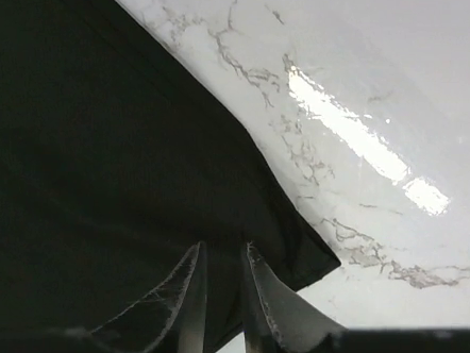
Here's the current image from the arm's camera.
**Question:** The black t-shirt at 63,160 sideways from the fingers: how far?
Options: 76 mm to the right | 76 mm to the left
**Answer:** 76 mm to the left

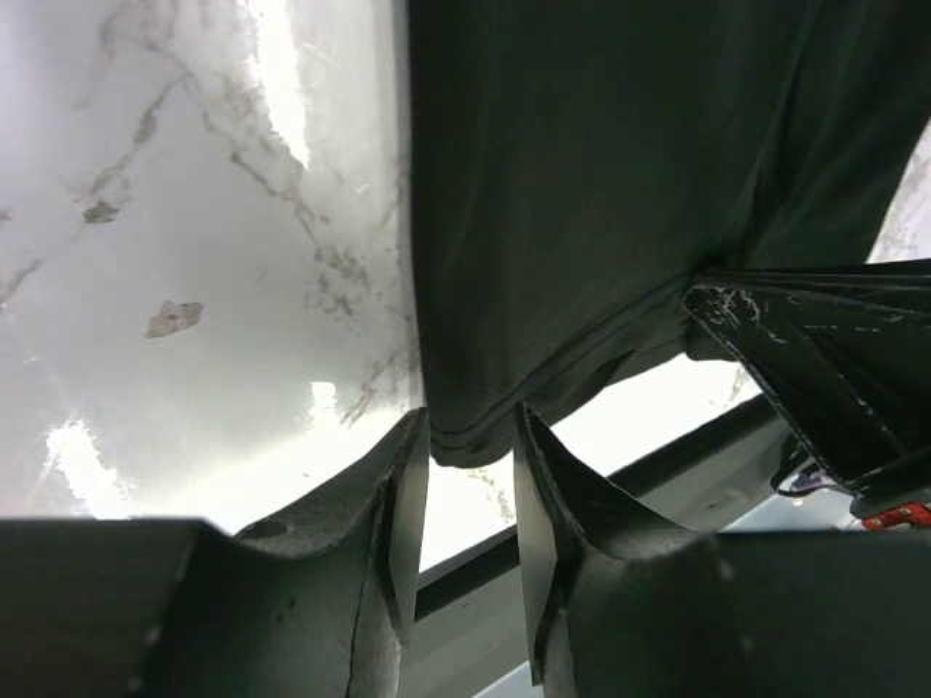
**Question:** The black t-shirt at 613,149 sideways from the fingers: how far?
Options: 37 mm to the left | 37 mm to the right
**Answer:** 37 mm to the right

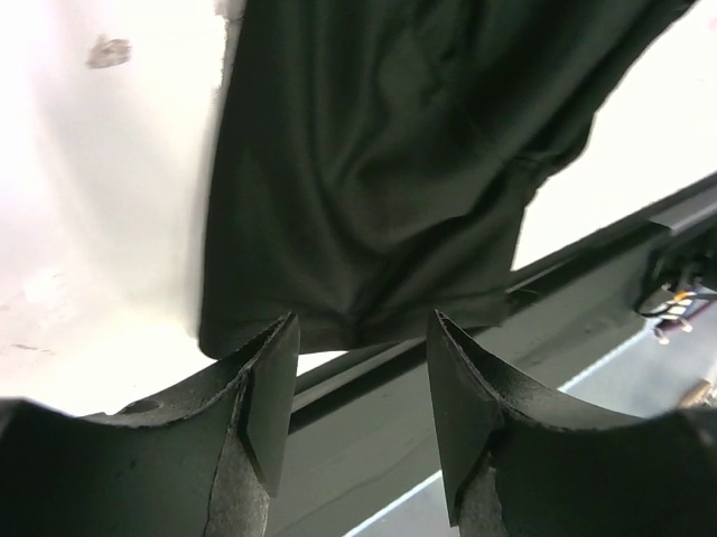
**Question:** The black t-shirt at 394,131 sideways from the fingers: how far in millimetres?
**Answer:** 13 mm to the right.

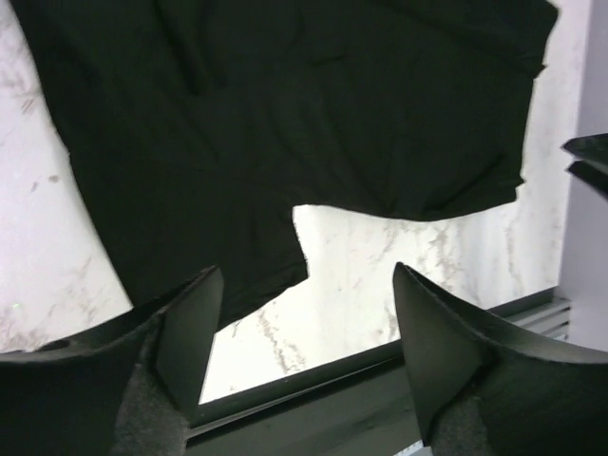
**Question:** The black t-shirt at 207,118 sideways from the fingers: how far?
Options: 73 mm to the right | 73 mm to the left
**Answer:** 73 mm to the left

